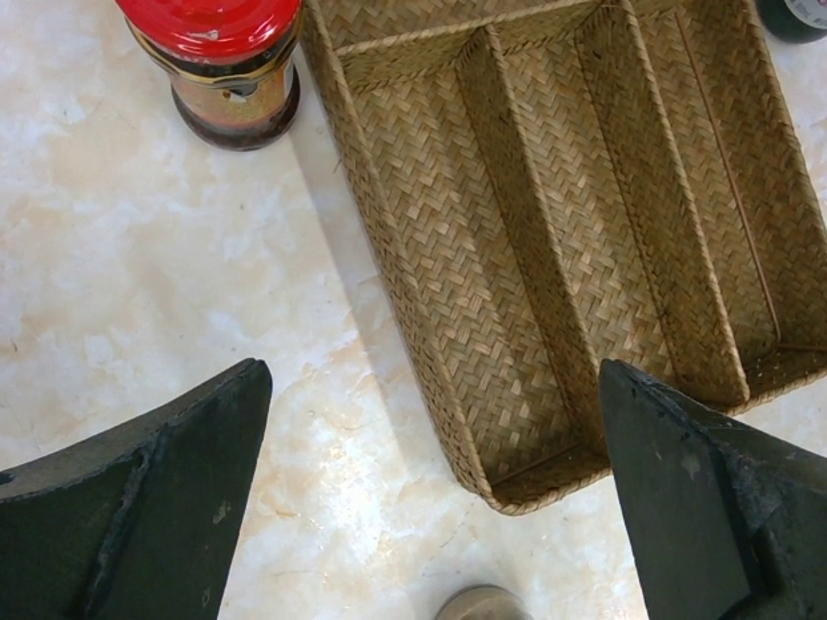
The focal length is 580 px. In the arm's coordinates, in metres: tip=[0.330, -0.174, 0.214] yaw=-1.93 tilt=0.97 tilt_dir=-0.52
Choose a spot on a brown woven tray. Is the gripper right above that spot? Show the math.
Brown woven tray: pixel (561, 121)
Spot straight below the gripper: (358, 360)
Error right in the image: about 0.128 m
Error up in the image: about 0.153 m
Image right, in the arm's axes = (cos(yaw), sin(yaw)) = (cos(-1.93), sin(-1.93)) = (-0.352, -0.936)
Image up, in the arm's axes = (-sin(yaw), cos(yaw)) = (0.936, -0.352)
Move = error right * image right + error up * image up = 0.128 * (-0.352, -0.936) + 0.153 * (0.936, -0.352) = (0.098, -0.174) m
Goal = tip + move = (0.330, -0.174) + (0.098, -0.174) = (0.428, -0.348) m
Length of the move = sqrt(0.098^2 + (-0.174)^2) = 0.200 m
Lined up (within 0.02 m)? 0.200 >= 0.02, so no
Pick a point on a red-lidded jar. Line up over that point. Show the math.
Red-lidded jar: pixel (216, 28)
Spot straight below the gripper: (358, 360)
Error right in the image: about -0.064 m
Error up in the image: about 0.116 m
Image right, in the arm's axes = (cos(yaw), sin(yaw)) = (cos(-1.93), sin(-1.93)) = (-0.352, -0.936)
Image up, in the arm's axes = (-sin(yaw), cos(yaw)) = (0.936, -0.352)
Move = error right * image right + error up * image up = -0.064 * (-0.352, -0.936) + 0.116 * (0.936, -0.352) = (0.131, 0.019) m
Goal = tip + move = (0.330, -0.174) + (0.131, 0.019) = (0.461, -0.155) m
Length of the move = sqrt(0.131^2 + 0.019^2) = 0.132 m
Lined up before the move (within 0.02 m)? 0.132 >= 0.02, so no
